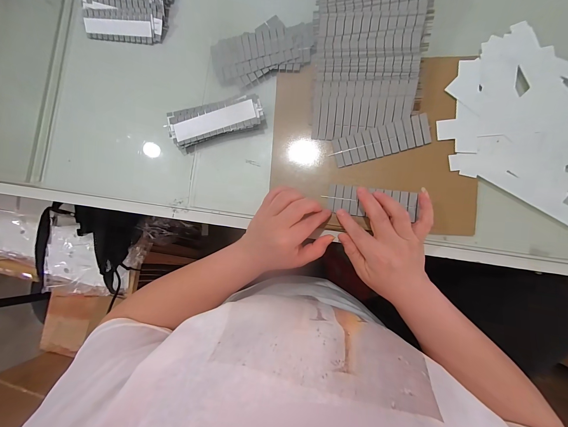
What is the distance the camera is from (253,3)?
45.9 centimetres

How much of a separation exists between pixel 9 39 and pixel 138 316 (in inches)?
21.04

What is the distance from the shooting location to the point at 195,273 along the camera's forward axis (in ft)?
1.186

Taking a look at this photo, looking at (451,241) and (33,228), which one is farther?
(33,228)

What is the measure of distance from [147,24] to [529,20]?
0.547 m

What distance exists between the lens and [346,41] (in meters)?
0.331

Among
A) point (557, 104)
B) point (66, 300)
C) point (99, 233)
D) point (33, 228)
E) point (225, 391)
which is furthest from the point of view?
point (66, 300)

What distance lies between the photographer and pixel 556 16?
32.9cm

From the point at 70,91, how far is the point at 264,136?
36.4 centimetres

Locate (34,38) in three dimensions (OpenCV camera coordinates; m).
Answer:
(-0.432, -0.302, 0.443)

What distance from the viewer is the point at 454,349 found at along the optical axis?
30.2 centimetres

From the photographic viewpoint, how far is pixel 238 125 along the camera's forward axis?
370 millimetres

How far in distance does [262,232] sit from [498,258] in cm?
30.3

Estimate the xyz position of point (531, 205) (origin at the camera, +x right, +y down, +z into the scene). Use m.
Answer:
(0.310, -0.010, 0.320)

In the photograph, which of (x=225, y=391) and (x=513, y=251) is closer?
(x=225, y=391)

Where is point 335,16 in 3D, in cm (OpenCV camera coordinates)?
(6.6, -24.9, 32.5)

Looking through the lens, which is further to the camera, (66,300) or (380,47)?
(66,300)

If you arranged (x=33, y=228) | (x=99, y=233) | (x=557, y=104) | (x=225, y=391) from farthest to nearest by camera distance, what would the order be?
(x=33, y=228) → (x=99, y=233) → (x=557, y=104) → (x=225, y=391)

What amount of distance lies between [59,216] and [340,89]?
782mm

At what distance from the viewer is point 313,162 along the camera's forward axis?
0.365 metres

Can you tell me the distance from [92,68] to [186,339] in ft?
1.632

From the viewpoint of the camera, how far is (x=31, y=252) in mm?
695

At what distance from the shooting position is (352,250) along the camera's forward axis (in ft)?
1.096
